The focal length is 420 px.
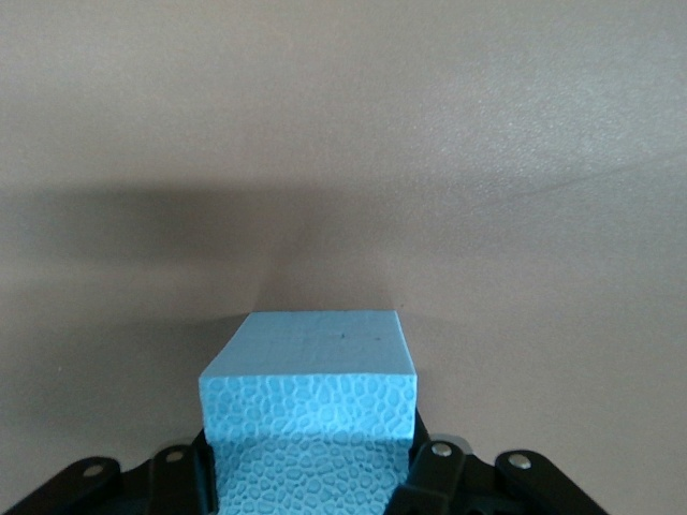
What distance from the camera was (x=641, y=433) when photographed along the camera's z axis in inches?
6.84

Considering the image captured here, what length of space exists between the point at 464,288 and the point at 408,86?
79mm

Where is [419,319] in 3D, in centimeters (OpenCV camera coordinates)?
(2.9, 2.4, 16.7)

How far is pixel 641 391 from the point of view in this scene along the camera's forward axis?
6.69 inches

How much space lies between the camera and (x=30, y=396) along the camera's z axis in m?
0.181

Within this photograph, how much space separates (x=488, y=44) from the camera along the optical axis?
0.477ft

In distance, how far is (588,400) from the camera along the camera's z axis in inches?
6.76

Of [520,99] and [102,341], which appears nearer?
[520,99]

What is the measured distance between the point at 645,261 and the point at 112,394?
0.226 metres

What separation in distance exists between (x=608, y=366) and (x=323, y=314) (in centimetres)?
11.8

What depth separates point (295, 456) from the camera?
112 mm

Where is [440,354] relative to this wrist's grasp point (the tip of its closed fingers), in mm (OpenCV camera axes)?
(49, -21, 6)

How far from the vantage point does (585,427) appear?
0.174 metres

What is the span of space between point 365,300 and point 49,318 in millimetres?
133

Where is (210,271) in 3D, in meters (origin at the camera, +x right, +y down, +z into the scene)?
(-0.054, 0.005, 0.166)

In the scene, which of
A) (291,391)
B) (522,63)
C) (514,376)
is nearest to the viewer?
(291,391)

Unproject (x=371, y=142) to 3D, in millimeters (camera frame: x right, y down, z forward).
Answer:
(10, -43, 154)

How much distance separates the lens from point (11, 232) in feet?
0.547

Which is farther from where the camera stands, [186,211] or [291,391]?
[186,211]

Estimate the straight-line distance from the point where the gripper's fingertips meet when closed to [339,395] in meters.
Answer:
0.059

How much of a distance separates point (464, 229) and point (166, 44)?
12.9 cm

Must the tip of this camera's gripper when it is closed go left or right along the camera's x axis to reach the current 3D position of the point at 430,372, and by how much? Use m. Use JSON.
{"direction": "right", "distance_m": 0.046}

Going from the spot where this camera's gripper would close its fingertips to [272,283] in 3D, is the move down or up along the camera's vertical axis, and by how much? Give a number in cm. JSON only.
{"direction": "up", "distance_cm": 5.0}

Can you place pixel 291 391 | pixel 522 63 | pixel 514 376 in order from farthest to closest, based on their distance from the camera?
pixel 514 376
pixel 522 63
pixel 291 391

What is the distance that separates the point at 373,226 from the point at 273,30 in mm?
79

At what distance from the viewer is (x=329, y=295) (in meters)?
0.166

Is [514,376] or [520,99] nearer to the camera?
[520,99]
